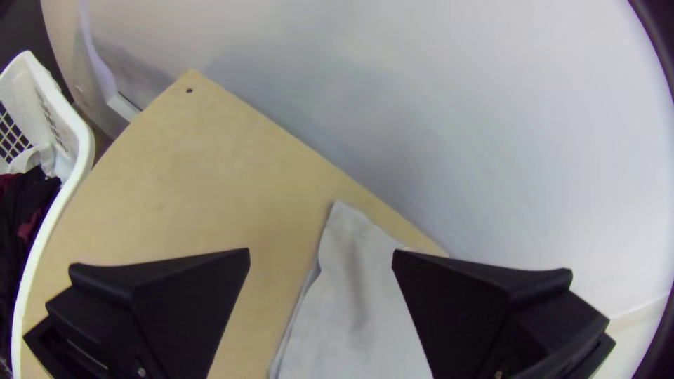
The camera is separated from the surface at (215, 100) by 23.1 cm.
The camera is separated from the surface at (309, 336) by 19.6 cm.
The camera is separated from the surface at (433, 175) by 31.3 cm.
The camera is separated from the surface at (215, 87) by 23.5 cm.
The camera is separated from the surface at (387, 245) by 26.5 cm.
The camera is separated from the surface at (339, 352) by 20.1 cm.
